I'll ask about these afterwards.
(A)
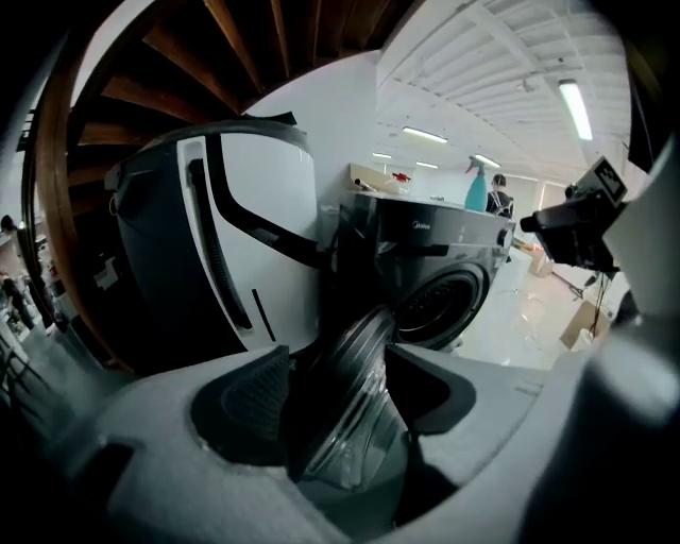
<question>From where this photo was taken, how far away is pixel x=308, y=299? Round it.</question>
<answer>approximately 58 centimeters</answer>
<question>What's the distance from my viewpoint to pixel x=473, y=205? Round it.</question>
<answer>approximately 46 centimeters</answer>
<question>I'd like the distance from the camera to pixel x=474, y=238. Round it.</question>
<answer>approximately 37 centimeters</answer>
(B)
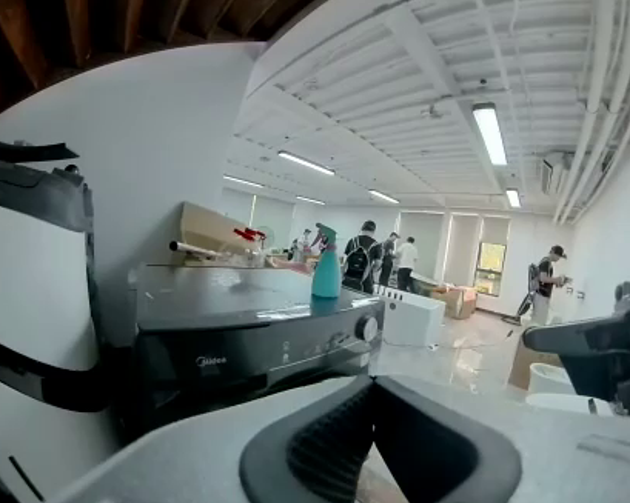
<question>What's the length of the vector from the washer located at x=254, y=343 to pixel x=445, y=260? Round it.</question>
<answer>approximately 528 centimeters</answer>
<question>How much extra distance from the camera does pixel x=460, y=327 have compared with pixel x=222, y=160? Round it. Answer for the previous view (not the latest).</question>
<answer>approximately 33 centimeters</answer>
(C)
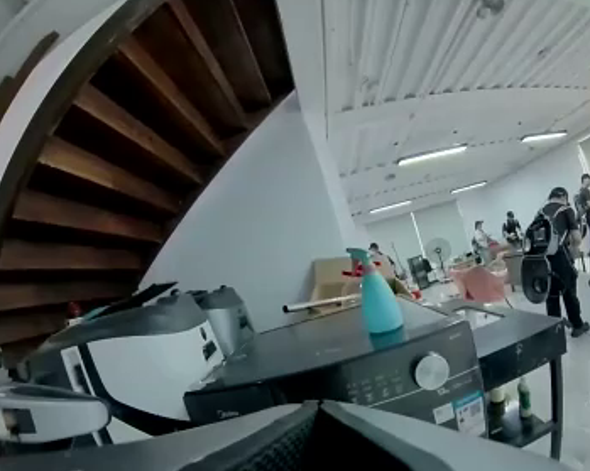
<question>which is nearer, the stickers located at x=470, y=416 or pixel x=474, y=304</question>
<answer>the stickers located at x=470, y=416</answer>
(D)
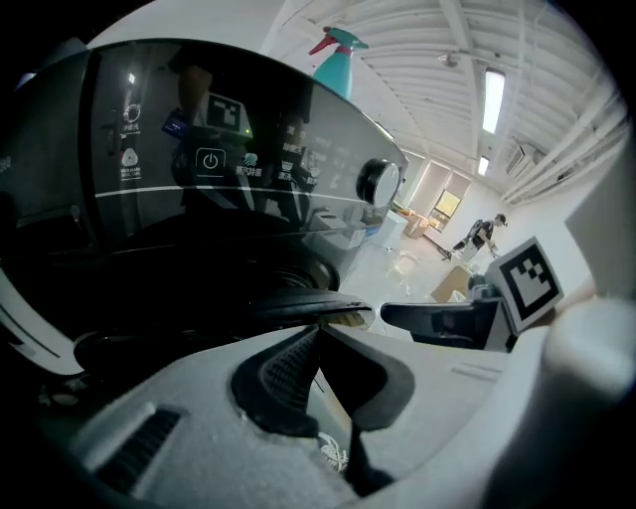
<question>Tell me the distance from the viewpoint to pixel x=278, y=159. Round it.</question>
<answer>approximately 10 centimeters</answer>
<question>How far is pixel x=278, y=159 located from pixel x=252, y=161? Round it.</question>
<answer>approximately 2 centimeters</answer>
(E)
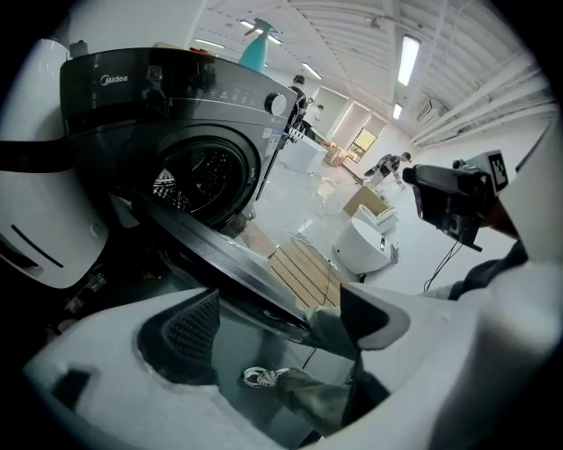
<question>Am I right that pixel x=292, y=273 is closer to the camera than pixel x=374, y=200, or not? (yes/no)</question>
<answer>yes</answer>
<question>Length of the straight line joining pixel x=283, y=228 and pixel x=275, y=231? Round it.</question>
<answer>approximately 12 centimeters</answer>
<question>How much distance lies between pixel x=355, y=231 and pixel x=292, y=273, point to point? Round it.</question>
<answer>approximately 85 centimeters</answer>
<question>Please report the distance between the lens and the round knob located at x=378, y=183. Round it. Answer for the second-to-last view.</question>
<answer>approximately 17 centimeters</answer>
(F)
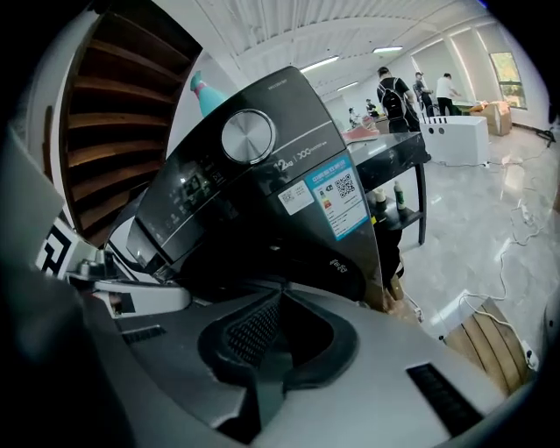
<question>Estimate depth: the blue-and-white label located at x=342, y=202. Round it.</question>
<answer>approximately 18 centimeters</answer>
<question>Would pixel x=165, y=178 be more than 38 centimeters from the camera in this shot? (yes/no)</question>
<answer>no</answer>
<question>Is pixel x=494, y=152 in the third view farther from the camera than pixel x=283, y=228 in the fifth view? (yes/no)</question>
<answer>yes</answer>
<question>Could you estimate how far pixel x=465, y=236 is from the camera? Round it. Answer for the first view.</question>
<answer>approximately 36 centimeters</answer>
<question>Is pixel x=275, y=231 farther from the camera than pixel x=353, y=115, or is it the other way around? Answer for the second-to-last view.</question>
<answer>pixel x=353, y=115</answer>
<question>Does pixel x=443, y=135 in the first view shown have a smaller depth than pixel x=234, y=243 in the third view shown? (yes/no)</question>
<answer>no</answer>
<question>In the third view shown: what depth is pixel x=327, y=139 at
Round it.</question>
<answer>approximately 284 centimeters</answer>
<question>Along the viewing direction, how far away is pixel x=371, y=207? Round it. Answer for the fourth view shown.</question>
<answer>approximately 22 centimeters</answer>
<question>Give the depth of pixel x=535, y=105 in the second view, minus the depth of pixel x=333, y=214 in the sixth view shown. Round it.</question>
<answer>122 centimeters</answer>
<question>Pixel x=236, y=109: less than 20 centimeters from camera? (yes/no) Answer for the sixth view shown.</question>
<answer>yes</answer>
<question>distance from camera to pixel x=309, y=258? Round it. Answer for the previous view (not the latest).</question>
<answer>approximately 124 centimeters</answer>
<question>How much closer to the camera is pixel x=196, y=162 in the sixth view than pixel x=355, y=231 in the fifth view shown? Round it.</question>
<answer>118 centimeters</answer>
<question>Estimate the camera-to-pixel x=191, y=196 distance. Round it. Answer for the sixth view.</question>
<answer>approximately 17 centimeters</answer>
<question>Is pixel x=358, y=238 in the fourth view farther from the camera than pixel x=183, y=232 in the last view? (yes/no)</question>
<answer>yes</answer>
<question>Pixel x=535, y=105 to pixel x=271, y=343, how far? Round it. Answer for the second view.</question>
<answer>approximately 283 centimeters</answer>
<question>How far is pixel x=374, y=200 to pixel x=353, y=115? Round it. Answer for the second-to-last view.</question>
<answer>approximately 444 centimeters</answer>
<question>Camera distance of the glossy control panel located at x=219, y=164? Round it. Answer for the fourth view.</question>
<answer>approximately 8 centimeters</answer>
